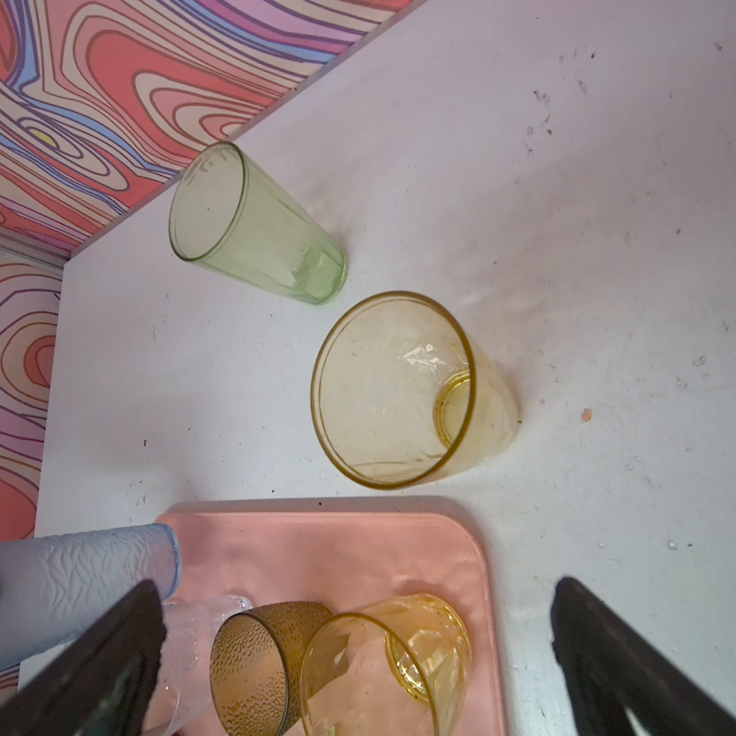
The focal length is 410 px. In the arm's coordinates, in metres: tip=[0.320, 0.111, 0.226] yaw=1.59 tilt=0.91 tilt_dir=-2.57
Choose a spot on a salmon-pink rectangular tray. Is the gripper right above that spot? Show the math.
Salmon-pink rectangular tray: at (346, 560)
Where the gripper would land: (531, 525)
Gap right in the image ≈ -0.143 m
Gap up in the image ≈ -0.030 m
Image right, in the arm's axes = (cos(yaw), sin(yaw)) = (cos(1.59), sin(1.59)) = (-0.019, 1.000)
Image up, in the arm's axes = (-sin(yaw), cos(yaw)) = (-1.000, -0.019)
Move = gap right * image right + gap up * image up = -0.143 * (-0.019, 1.000) + (-0.030) * (-1.000, -0.019) = (0.033, -0.142) m
Target = tip + move = (0.320, 0.111) + (0.033, -0.142) = (0.353, -0.031) m
Distance to move = sqrt(0.033^2 + (-0.142)^2) = 0.146 m
Lined up (within 0.02 m)? 0.146 >= 0.02, so no
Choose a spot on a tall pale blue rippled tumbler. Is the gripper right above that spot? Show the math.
Tall pale blue rippled tumbler: at (61, 578)
Where the gripper would land: (531, 525)
Gap right in the image ≈ -0.317 m
Gap up in the image ≈ -0.038 m
Image right, in the arm's axes = (cos(yaw), sin(yaw)) = (cos(1.59), sin(1.59)) = (-0.019, 1.000)
Image up, in the arm's axes = (-sin(yaw), cos(yaw)) = (-1.000, -0.019)
Move = gap right * image right + gap up * image up = -0.317 * (-0.019, 1.000) + (-0.038) * (-1.000, -0.019) = (0.044, -0.316) m
Target = tip + move = (0.320, 0.111) + (0.044, -0.316) = (0.364, -0.205) m
Distance to move = sqrt(0.044^2 + (-0.316)^2) = 0.319 m
Lined up (within 0.02 m)? 0.319 >= 0.02, so no
